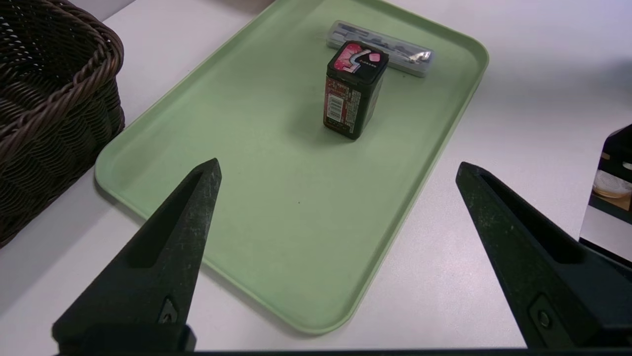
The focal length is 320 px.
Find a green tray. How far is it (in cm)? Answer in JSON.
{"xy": [319, 191], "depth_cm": 29.5}
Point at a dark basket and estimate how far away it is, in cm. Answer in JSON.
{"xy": [62, 120], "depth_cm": 23.0}
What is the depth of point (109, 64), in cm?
23.2
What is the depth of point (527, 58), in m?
0.385
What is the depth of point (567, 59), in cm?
38.6
